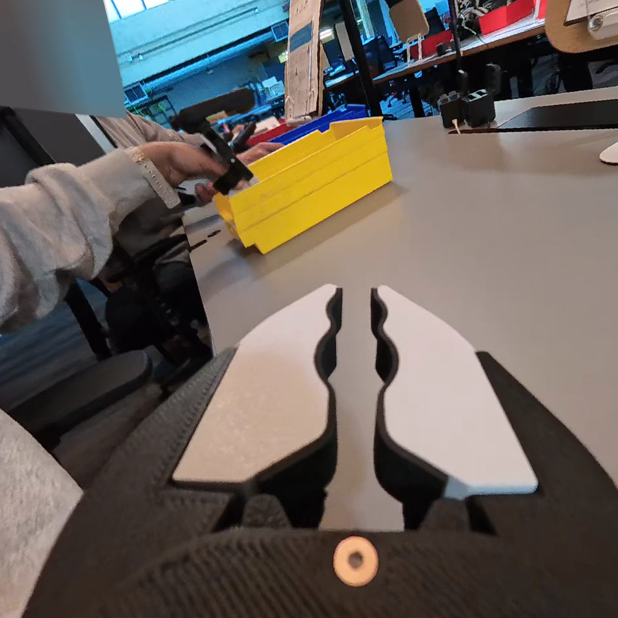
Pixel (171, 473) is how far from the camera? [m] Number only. 0.069
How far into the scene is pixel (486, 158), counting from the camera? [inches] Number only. 21.1
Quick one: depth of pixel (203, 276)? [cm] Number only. 65.2
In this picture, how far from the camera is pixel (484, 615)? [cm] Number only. 4.3
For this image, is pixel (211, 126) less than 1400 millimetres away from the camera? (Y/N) Y
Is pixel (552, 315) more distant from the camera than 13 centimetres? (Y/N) Y
